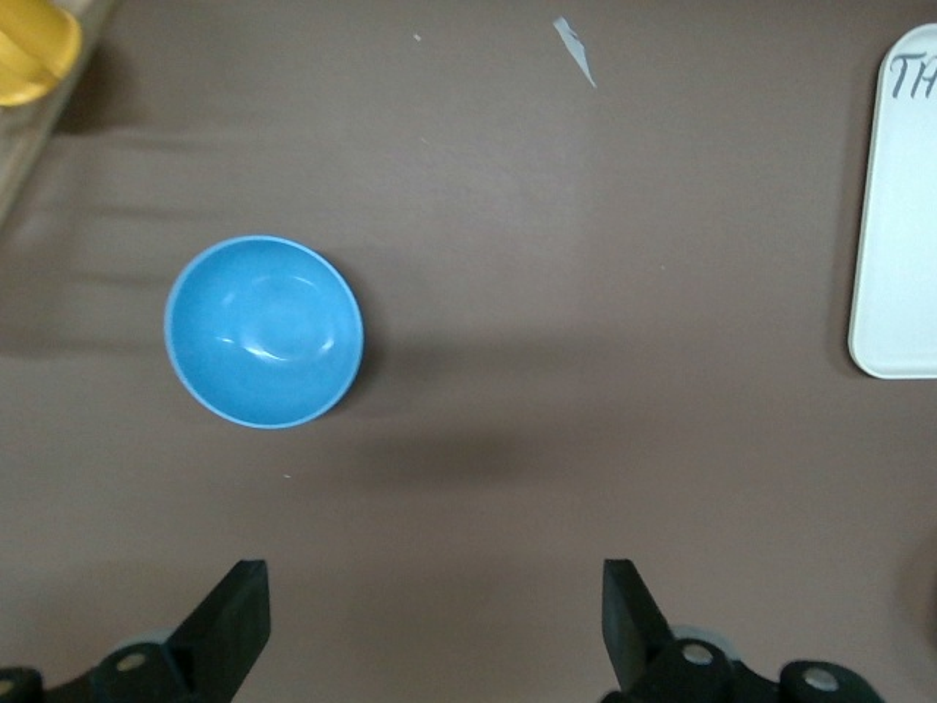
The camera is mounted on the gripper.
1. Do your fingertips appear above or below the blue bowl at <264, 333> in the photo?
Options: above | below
below
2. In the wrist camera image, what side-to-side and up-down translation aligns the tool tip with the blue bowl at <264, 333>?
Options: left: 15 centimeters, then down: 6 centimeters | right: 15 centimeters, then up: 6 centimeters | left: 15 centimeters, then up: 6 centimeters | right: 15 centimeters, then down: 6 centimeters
left: 15 centimeters, then up: 6 centimeters
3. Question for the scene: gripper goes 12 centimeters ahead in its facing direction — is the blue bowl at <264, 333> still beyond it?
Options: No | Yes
Yes
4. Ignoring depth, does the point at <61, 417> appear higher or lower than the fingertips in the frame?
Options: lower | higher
higher
